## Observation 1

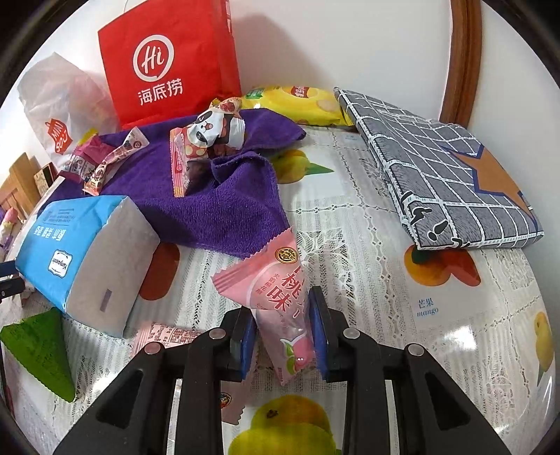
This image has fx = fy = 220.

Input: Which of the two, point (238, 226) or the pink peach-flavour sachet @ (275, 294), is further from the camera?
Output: point (238, 226)
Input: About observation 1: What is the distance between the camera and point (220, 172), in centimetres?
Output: 15.8
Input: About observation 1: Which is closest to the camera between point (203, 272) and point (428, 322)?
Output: point (428, 322)
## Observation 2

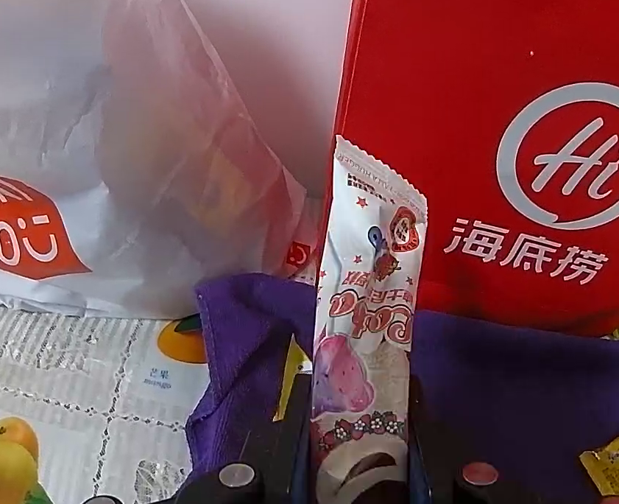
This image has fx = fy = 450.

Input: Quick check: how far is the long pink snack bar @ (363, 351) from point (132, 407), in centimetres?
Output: 19.3
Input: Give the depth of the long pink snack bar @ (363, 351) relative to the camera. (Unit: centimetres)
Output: 9.8
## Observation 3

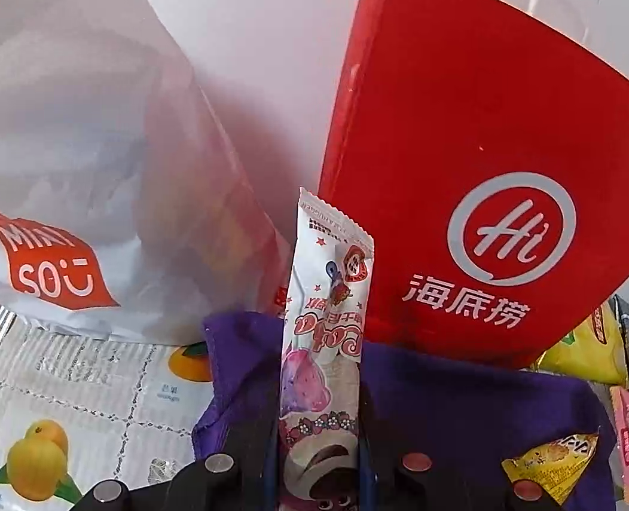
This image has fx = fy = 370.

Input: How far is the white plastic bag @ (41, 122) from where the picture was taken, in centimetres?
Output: 10.9
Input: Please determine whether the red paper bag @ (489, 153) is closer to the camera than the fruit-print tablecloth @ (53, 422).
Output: Yes.
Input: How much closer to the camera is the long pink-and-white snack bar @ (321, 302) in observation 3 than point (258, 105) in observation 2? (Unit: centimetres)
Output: 21.0
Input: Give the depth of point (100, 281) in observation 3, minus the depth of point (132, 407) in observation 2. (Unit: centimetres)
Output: -5.3
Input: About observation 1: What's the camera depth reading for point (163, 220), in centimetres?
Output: 13.8
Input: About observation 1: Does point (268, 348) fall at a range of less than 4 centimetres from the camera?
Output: No.
